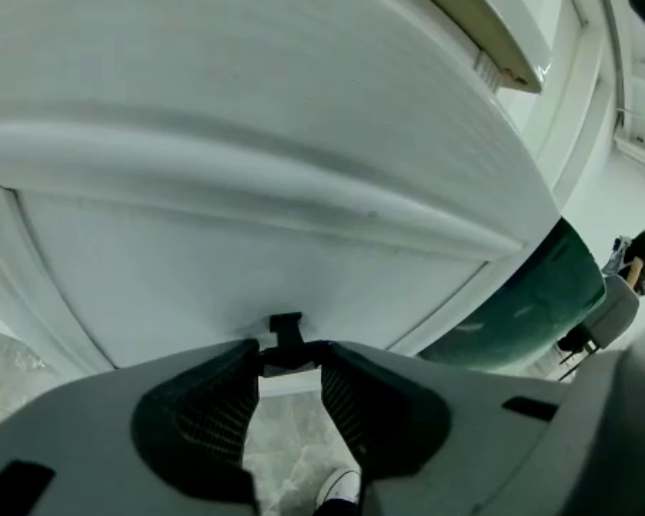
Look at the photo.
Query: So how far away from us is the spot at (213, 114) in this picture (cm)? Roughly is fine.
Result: roughly 4 cm
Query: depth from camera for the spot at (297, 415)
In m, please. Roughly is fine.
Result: roughly 0.48 m
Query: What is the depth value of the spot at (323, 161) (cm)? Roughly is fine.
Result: roughly 6 cm
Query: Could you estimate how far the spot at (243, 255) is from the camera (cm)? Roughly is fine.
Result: roughly 8 cm
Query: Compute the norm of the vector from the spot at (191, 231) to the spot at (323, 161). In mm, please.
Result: roughly 50 mm
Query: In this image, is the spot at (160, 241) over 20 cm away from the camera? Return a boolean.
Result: false
